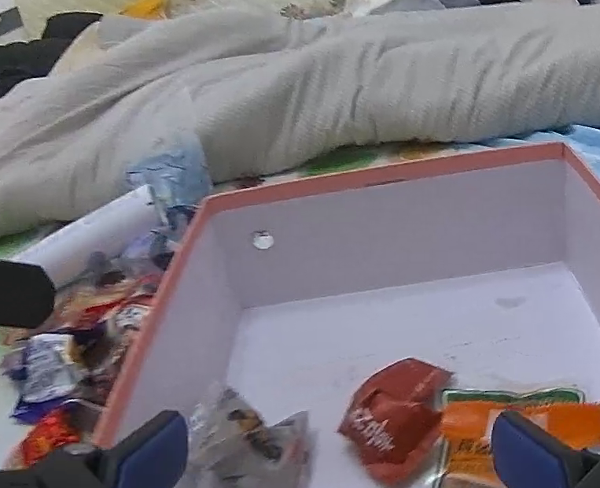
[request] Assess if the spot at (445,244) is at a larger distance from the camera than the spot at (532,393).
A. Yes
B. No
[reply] A.
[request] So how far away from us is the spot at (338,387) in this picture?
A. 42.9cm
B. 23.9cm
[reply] A.
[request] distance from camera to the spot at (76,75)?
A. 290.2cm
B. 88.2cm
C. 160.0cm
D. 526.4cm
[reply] B.
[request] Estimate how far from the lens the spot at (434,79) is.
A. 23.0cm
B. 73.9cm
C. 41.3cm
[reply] B.
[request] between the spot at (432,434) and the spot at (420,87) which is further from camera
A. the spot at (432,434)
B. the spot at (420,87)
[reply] B.
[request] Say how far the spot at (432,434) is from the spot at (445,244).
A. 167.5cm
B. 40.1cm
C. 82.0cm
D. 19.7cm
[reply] D.
